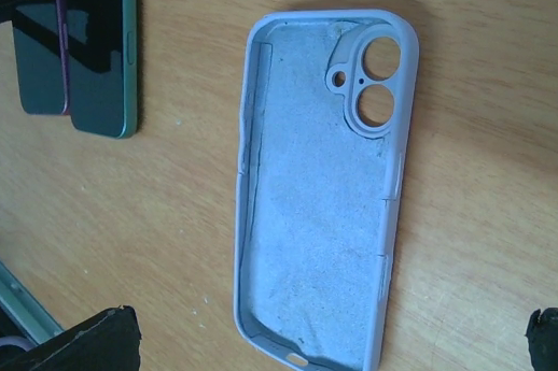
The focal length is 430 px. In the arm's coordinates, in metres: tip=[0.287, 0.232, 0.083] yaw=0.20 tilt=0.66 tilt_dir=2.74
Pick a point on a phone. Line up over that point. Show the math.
Phone: pixel (101, 5)
Going straight down, the gripper lands at: (440, 257)
Gap right in the image: about -0.195 m
Gap up in the image: about 0.119 m
Image right, in the arm's axes = (cos(yaw), sin(yaw)) = (cos(0.20), sin(0.20)) = (0.980, 0.199)
Image up, in the arm's axes = (-sin(yaw), cos(yaw)) = (-0.199, 0.980)
Move = gap right * image right + gap up * image up = -0.195 * (0.980, 0.199) + 0.119 * (-0.199, 0.980) = (-0.215, 0.078) m
Target = tip + move = (0.287, 0.232) + (-0.215, 0.078) = (0.072, 0.310) m
Length of the move = sqrt((-0.215)^2 + 0.078^2) = 0.229 m
Lined up before the move (within 0.02 m)? 0.229 >= 0.02, so no
